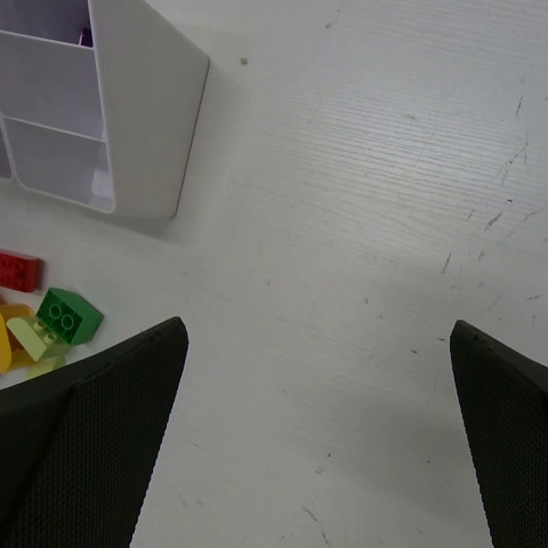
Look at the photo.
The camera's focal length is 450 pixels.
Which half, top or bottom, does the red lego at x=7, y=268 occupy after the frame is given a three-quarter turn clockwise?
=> Bottom.
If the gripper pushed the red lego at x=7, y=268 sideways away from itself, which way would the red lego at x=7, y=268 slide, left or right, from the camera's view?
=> Left.
